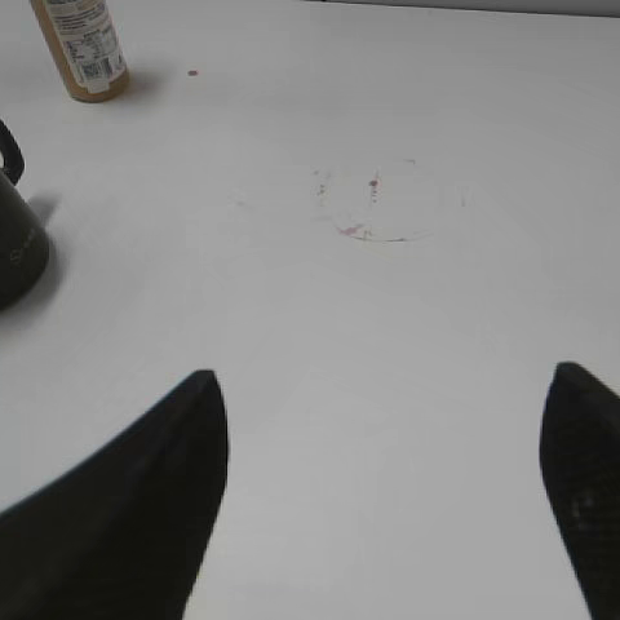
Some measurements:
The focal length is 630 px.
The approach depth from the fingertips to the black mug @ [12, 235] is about 10.1 inches.
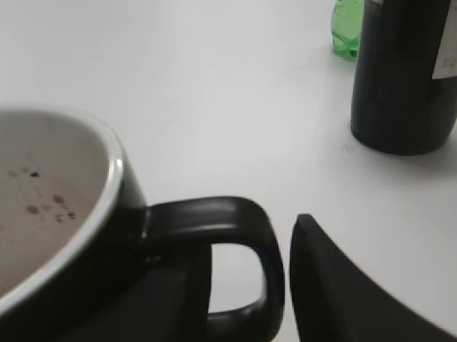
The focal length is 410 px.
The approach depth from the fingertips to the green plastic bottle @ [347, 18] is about 9.5 inches.
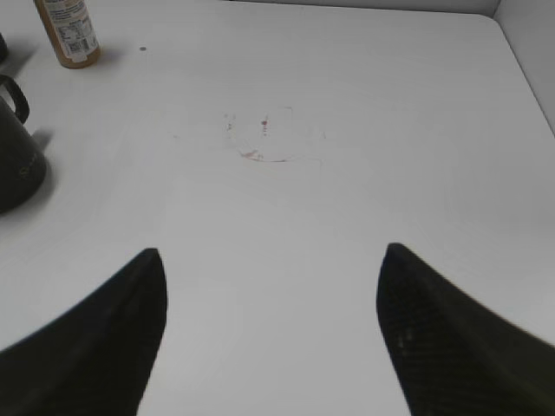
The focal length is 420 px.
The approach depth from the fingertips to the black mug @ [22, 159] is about 10.1 inches.
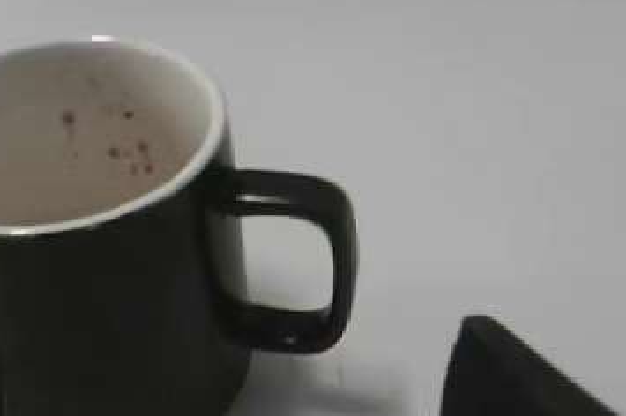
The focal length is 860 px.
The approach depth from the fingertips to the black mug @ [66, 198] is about 5.6 inches.
